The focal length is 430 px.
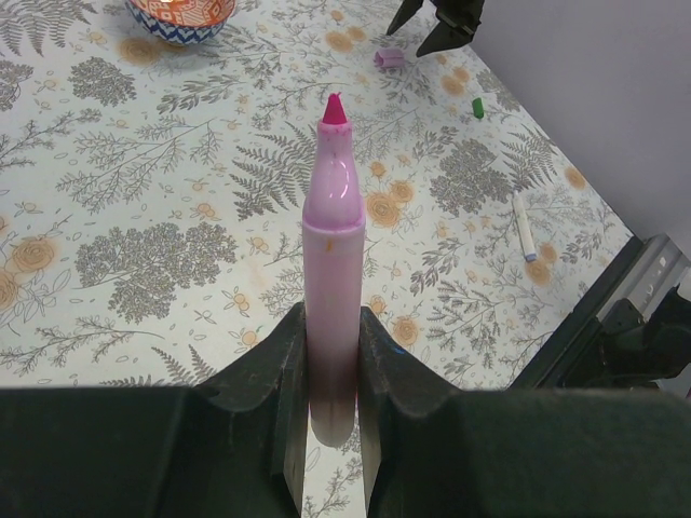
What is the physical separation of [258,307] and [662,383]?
524 millimetres

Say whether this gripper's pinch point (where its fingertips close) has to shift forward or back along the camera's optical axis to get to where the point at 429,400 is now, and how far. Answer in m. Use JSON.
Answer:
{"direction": "back", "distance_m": 0.080}

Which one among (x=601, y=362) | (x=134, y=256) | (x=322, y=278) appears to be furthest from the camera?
(x=601, y=362)

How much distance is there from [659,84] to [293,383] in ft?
2.385

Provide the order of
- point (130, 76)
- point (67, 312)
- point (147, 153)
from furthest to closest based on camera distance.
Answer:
point (130, 76)
point (147, 153)
point (67, 312)

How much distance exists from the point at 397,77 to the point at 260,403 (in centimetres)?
60.5

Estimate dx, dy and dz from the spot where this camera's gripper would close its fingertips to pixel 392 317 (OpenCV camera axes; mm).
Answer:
(57, 37, 278)

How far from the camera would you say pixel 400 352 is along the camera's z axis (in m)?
0.099

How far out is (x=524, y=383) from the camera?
0.455 meters

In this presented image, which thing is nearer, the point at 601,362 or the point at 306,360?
the point at 306,360

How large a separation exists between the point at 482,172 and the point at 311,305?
20.72 inches

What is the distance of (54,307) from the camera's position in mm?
322

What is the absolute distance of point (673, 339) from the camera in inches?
16.42

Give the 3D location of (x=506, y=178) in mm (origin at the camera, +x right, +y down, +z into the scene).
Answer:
(237, -117, 588)

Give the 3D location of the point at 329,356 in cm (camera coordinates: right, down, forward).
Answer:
(-0.2, 2.5, 11.3)

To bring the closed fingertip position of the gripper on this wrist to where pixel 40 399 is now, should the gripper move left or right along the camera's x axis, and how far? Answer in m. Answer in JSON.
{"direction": "left", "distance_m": 0.022}

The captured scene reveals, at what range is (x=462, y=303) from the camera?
1.537 feet

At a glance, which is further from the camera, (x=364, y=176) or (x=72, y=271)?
(x=364, y=176)

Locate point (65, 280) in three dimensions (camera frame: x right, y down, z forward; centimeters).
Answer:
(-21.5, 1.4, 33.2)

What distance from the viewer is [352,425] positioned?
0.130 m

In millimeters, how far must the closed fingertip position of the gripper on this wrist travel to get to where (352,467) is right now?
256

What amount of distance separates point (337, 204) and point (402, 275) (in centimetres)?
37.1

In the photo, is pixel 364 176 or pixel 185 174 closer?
pixel 185 174

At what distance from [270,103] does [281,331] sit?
1.404ft

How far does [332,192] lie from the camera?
8.9 cm

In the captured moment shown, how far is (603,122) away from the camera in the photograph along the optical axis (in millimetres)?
649

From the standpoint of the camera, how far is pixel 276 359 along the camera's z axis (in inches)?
3.67
